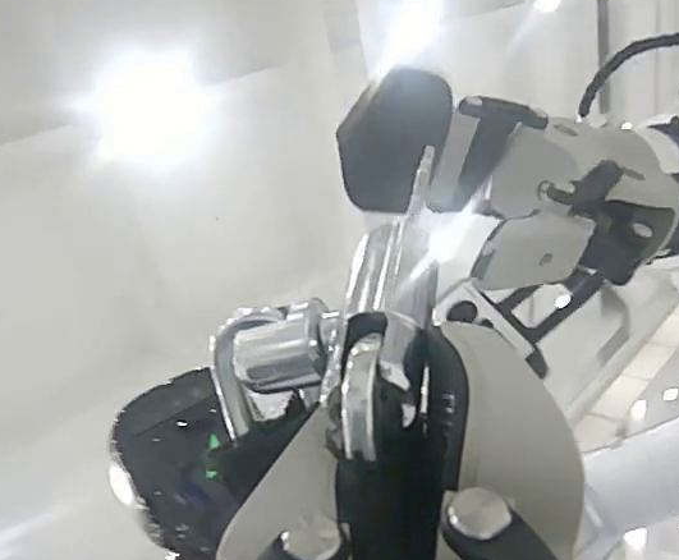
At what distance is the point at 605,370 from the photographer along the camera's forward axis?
6.214 metres

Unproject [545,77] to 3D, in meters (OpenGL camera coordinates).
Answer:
(1.846, 1.767, -5.543)

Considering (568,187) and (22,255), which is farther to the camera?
(22,255)

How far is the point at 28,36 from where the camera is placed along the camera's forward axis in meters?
3.405

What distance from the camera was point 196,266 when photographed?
13.530 feet

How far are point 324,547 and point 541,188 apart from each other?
186 mm

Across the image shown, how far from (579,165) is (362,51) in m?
4.598

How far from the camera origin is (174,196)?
3.996 m

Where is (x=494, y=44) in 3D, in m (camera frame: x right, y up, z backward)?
(1.292, 1.897, -5.172)

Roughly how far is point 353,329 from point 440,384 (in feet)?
0.060

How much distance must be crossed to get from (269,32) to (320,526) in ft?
14.432

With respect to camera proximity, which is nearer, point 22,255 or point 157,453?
point 157,453

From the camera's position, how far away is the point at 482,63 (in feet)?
16.871

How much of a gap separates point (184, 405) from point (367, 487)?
58.8 cm

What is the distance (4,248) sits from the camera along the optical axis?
353.4 cm

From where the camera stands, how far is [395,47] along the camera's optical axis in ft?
15.444

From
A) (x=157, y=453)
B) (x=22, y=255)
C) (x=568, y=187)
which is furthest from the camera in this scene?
(x=22, y=255)

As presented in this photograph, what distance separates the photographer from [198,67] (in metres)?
3.954

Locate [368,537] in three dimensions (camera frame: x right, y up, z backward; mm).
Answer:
(5, -41, -93)

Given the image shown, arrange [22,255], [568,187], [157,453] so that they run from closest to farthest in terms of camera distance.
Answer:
[568,187]
[157,453]
[22,255]

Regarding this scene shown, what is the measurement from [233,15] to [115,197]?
1.334m

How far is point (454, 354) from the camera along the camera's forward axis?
4.11 inches
